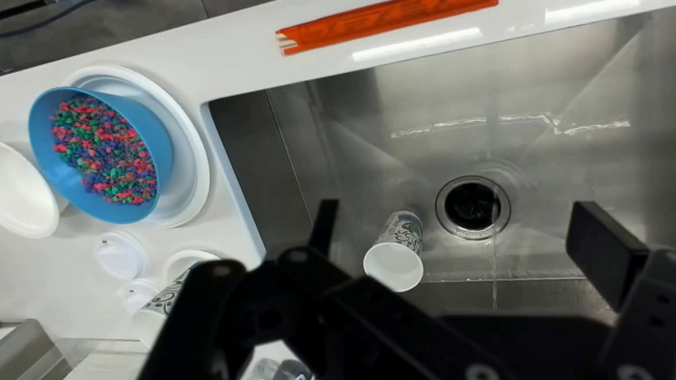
### Exceeds 20 cm in width: the drain seen at (471, 204)? (Y/N)
N

### Compute the depth of the drain seen at (471, 204) in camera coordinates. [cm]
67

### What is the depth value of the white patterned paper cup seen at (394, 265)? [cm]
63

